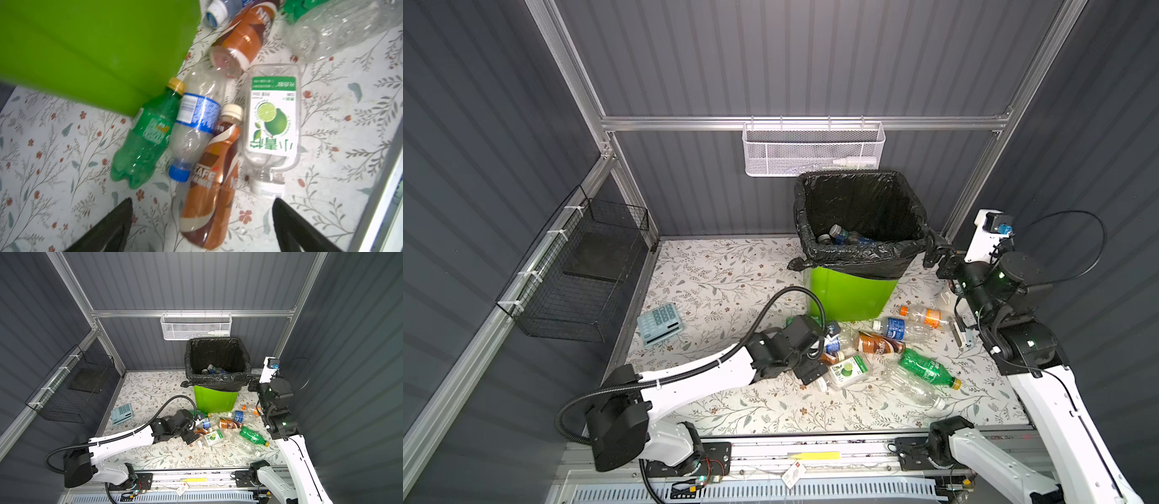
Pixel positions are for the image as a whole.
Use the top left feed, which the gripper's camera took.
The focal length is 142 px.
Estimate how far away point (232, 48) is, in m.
0.177
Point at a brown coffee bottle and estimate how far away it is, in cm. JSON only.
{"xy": [209, 189], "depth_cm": 16.0}
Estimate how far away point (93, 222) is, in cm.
24.7
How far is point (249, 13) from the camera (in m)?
0.186
